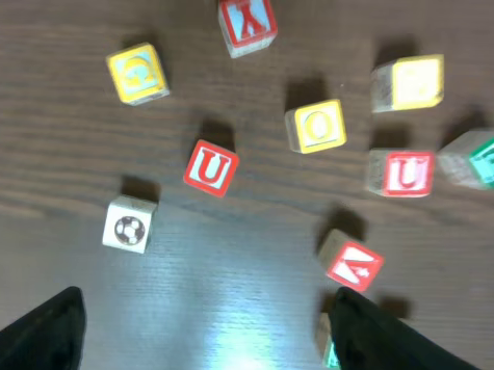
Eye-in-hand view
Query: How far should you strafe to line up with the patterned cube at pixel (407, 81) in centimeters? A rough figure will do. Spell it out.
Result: Right: thirteen centimetres
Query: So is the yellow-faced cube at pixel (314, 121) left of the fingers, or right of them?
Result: Right
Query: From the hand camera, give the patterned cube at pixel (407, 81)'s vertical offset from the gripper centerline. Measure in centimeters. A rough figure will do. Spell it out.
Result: Up: four centimetres
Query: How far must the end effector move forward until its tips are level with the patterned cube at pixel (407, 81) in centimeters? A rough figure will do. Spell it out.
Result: Fifteen centimetres
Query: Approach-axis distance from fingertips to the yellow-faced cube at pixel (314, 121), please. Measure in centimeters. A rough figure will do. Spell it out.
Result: Fifteen centimetres
